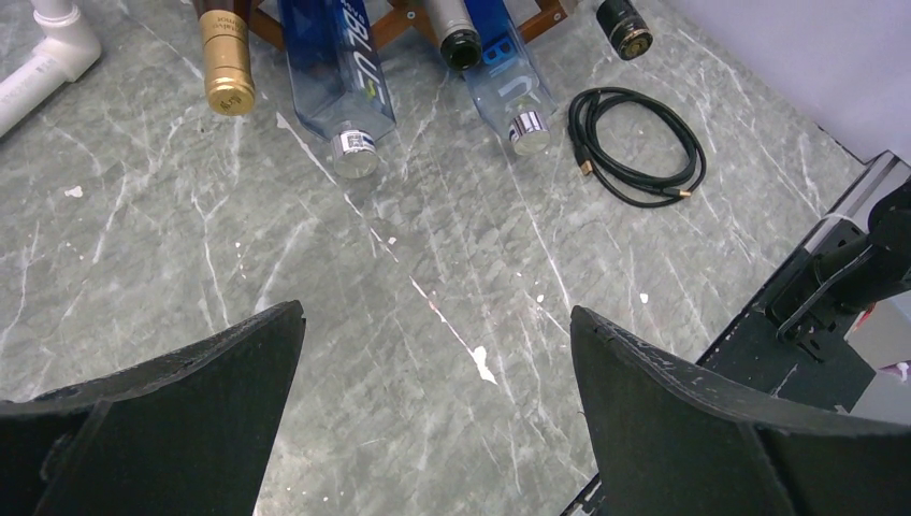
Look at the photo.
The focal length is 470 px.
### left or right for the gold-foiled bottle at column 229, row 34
To grasp the gold-foiled bottle at column 229, row 34, the jaws have to slide left.

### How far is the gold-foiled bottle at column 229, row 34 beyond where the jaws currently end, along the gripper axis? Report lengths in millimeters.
Counting only the direction the gripper points, the gold-foiled bottle at column 229, row 34 is ahead of the jaw tips by 216 mm.

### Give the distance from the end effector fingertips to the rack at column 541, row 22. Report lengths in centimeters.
The rack at column 541, row 22 is located 43.0 cm from the end effector's fingertips.

